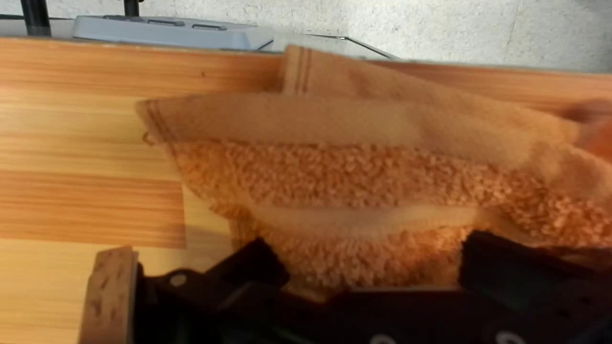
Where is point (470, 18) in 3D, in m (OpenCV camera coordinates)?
(0.303, -0.283, 0.644)

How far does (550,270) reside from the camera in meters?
0.098

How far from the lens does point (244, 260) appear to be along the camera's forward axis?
10.8 centimetres

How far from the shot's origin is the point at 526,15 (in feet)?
2.097

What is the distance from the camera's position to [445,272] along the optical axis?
11.9 centimetres

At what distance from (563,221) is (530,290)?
1.05 inches

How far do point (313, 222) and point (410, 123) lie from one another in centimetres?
4.5

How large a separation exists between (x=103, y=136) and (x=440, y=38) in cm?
67.1

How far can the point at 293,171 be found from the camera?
11.4cm

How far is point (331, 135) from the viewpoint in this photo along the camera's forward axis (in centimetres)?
11.3

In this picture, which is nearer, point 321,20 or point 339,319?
point 339,319

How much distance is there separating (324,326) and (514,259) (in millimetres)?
68

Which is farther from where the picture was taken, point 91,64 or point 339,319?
point 91,64

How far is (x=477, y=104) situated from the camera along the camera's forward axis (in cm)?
11.2

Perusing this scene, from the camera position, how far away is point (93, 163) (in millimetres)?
128

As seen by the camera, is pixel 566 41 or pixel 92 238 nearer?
pixel 92 238

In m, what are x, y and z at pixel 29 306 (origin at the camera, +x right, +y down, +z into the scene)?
(-0.123, 0.060, 0.156)
